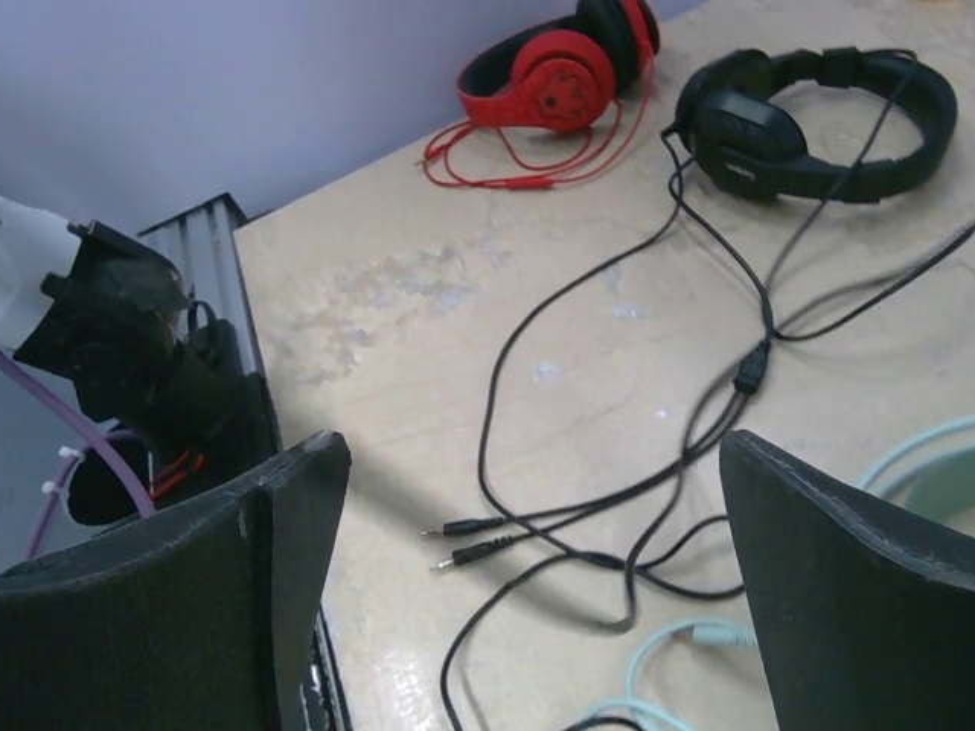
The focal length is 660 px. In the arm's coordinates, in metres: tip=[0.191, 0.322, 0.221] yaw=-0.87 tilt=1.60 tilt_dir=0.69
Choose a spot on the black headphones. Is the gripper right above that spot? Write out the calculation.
Black headphones: at (744, 137)
Spot straight below the gripper: (646, 695)
Offset right in the picture ≈ 0.109 m
Offset up in the picture ≈ 0.324 m
Picture right, in the arm's axes = (cos(yaw), sin(yaw)) = (cos(-0.87), sin(-0.87)) = (0.645, -0.764)
Picture up, in the arm's axes = (-sin(yaw), cos(yaw)) = (0.764, 0.645)
Move = offset right × picture right + offset up × picture up = 0.109 × (0.645, -0.764) + 0.324 × (0.764, 0.645) = (0.318, 0.126) m
Goal = tip + move = (0.191, 0.322) + (0.318, 0.126) = (0.509, 0.448) m
Length of the move = √(0.318² + 0.126²) = 0.342 m
Lined up (within 0.02 m)? 0.342 ≥ 0.02, so no
